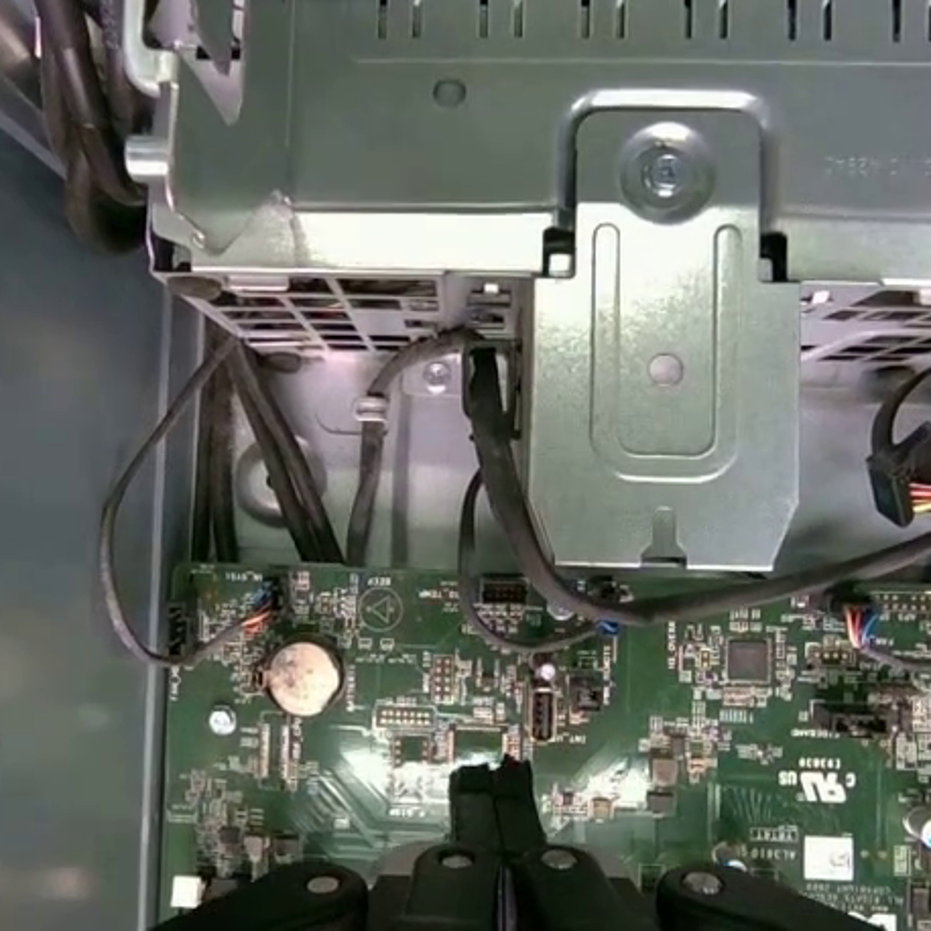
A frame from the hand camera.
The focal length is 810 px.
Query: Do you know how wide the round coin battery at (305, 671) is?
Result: Approximately 2.1 cm.
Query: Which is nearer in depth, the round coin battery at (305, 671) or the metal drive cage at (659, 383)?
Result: The metal drive cage, it seems.
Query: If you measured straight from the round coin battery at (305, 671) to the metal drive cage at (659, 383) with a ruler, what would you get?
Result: Best guess: 12.8 cm.
